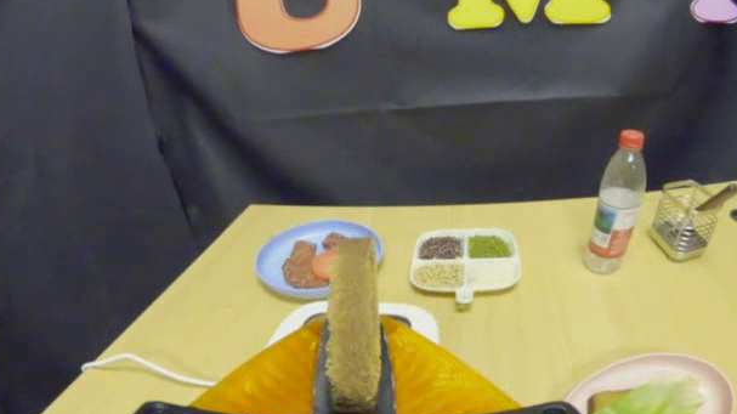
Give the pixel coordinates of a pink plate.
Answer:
[704, 381]

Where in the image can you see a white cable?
[147, 363]

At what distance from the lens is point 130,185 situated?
77.0cm

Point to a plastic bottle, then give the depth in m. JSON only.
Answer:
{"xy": [616, 207], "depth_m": 0.444}

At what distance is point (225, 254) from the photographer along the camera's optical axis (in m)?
0.66

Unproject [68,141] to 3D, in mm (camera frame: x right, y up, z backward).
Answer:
(-608, 120, -607)

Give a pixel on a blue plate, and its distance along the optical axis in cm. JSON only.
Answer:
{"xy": [285, 247], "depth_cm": 65.5}

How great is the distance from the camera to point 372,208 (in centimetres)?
80.9

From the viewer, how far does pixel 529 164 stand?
80.7 centimetres

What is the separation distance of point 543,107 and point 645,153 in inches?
12.12

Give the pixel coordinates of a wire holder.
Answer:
[684, 221]

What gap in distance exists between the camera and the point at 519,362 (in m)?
0.38

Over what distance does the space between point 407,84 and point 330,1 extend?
0.26 m

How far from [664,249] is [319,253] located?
0.56 meters

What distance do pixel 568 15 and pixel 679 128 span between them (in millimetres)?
423

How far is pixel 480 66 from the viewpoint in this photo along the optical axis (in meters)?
0.73

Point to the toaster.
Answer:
[414,318]

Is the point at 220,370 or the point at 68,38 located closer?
the point at 220,370

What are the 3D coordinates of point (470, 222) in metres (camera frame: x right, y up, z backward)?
(0.186, -0.037, -0.704)

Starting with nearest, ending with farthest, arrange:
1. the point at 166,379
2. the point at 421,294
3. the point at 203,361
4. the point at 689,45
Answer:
the point at 166,379 < the point at 203,361 < the point at 421,294 < the point at 689,45

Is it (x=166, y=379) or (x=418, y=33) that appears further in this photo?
(x=418, y=33)

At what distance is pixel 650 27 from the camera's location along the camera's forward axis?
59.9 cm

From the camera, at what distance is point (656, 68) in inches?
25.27
